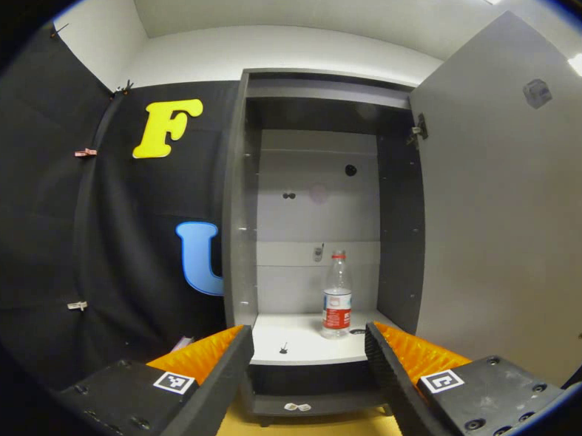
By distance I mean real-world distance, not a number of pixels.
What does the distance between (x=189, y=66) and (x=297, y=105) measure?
93.5 centimetres

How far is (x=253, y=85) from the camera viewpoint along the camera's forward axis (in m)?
0.405

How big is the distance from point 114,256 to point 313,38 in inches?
64.53

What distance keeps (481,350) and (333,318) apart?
326 mm

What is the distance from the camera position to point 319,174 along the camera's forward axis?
0.669m

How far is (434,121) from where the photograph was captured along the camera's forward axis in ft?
1.110

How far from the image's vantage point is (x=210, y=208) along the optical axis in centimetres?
82.8

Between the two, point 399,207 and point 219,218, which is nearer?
point 399,207

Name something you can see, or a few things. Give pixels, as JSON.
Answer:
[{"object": "open dark grey cabinet", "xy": [239, 205]}]

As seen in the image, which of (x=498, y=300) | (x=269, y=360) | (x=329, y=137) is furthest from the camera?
(x=329, y=137)

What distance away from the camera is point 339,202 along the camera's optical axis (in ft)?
2.179

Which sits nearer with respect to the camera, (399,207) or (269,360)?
(269,360)

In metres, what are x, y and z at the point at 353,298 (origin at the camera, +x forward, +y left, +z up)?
(0.642, -0.182, -0.272)

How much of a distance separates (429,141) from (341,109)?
0.210 meters

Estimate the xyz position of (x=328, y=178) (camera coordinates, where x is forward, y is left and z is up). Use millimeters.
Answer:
(669, -108, 130)

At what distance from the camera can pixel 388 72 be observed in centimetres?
105.7

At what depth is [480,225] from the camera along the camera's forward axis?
24.8 centimetres

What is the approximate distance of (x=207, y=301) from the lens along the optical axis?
79.0cm
